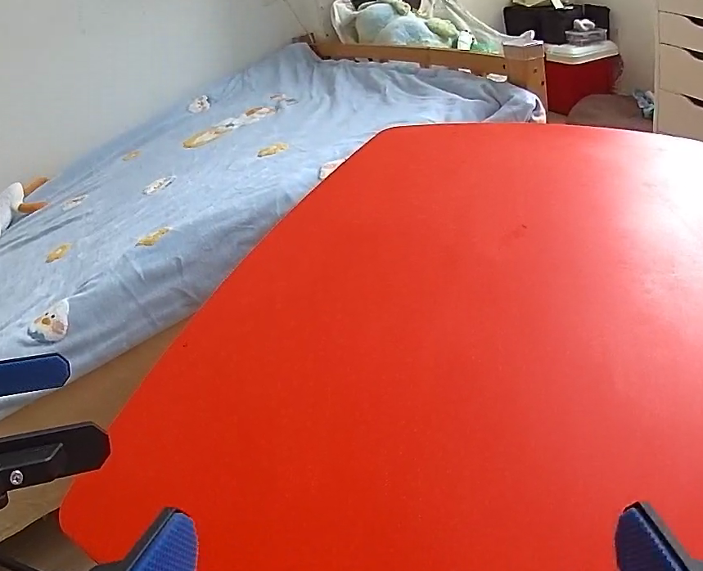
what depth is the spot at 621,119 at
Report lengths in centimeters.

167.5 centimeters

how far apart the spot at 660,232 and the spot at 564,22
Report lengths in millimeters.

1771 millimeters

